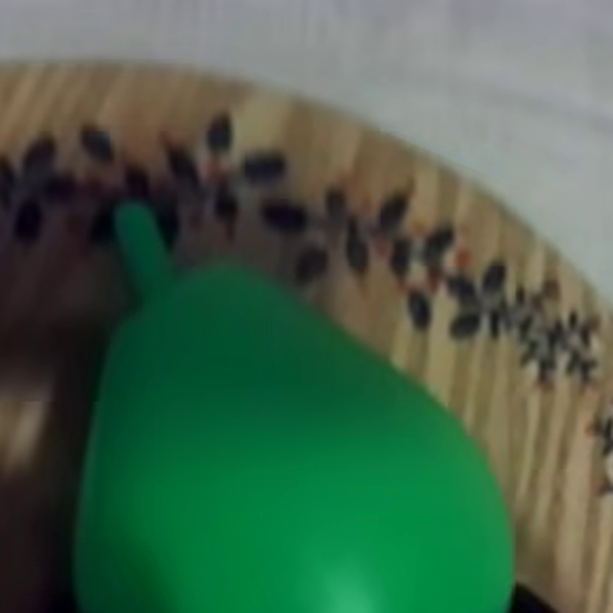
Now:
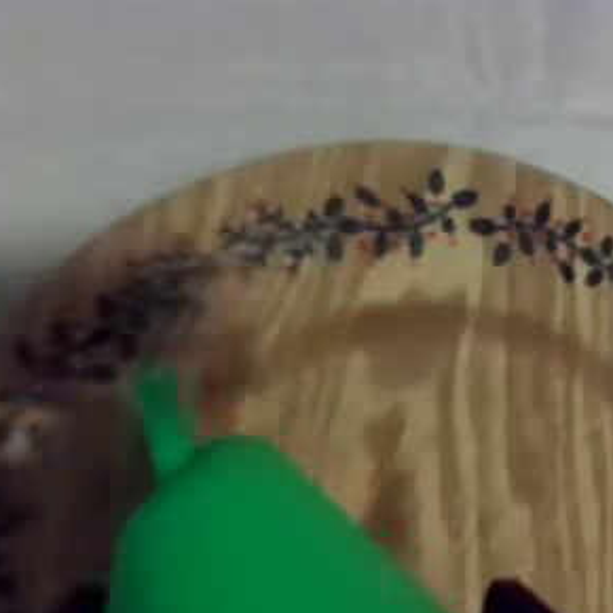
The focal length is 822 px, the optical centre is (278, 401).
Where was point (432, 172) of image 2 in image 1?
[215, 119]
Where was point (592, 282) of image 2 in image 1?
[461, 331]
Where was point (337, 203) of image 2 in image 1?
[47, 150]
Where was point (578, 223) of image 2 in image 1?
[450, 233]
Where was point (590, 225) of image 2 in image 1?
[471, 239]
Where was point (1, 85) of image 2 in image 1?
out of view
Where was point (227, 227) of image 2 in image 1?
out of view
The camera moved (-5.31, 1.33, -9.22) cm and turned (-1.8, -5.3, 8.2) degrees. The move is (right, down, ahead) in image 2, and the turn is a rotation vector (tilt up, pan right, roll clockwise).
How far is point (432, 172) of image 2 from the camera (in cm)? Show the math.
Same point in image 1: (215, 119)
Lens distortion: too large to triangulate
Depth by eye ≈ 24.1 cm
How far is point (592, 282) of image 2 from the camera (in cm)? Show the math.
Same point in image 1: (461, 331)
Lens distortion: too large to triangulate
Depth by eye ≈ 25.3 cm
